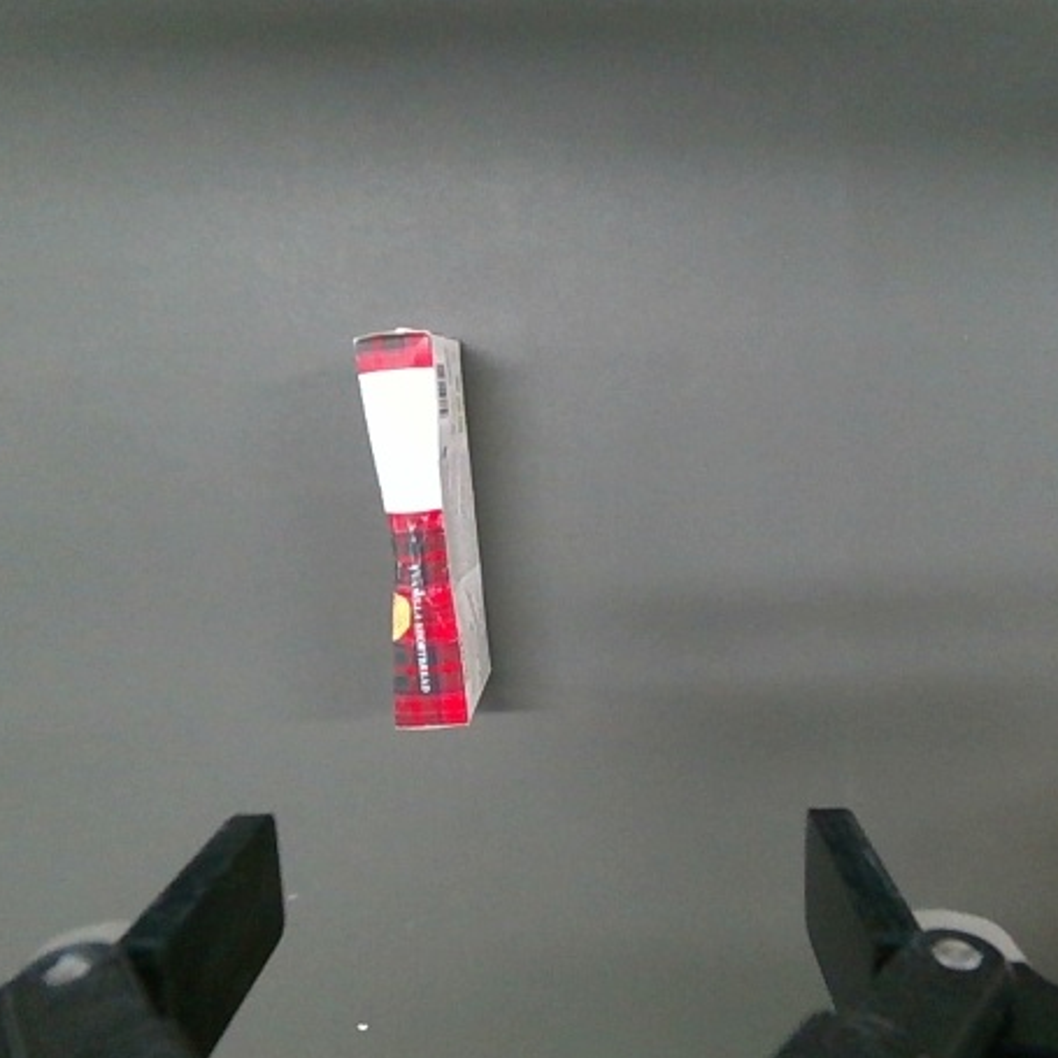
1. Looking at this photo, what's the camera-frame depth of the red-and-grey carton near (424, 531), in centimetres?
It's 47.2 cm away.
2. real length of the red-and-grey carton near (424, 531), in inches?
around 8.3 in
